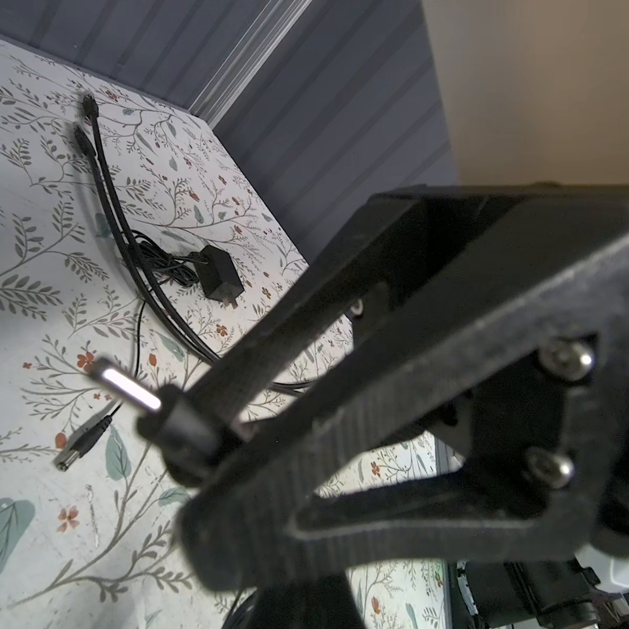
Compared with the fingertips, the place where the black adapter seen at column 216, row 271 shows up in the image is higher.
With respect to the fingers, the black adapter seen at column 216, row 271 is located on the left.
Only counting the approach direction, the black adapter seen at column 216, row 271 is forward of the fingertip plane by 277mm.
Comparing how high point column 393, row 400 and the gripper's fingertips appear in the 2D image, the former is higher.
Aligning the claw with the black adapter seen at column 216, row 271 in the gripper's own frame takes 83mm left and 36mm down.
